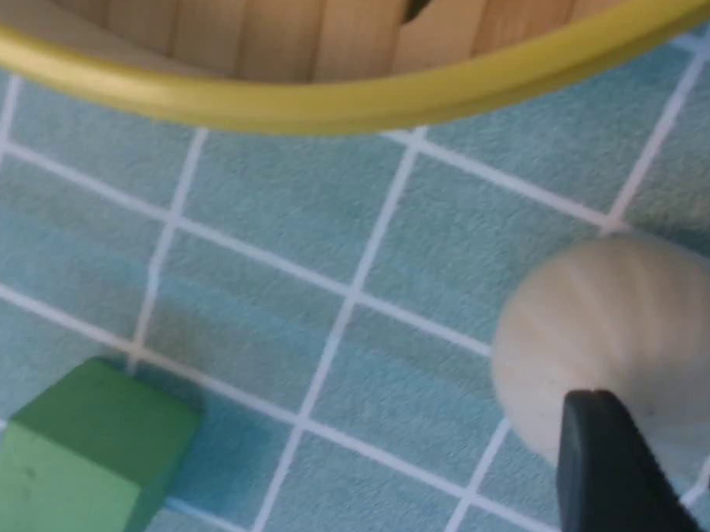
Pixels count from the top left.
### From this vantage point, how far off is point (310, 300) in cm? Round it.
19cm

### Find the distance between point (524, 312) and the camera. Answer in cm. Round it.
14cm

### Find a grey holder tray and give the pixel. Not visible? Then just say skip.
skip

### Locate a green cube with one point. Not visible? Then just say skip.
(86, 455)

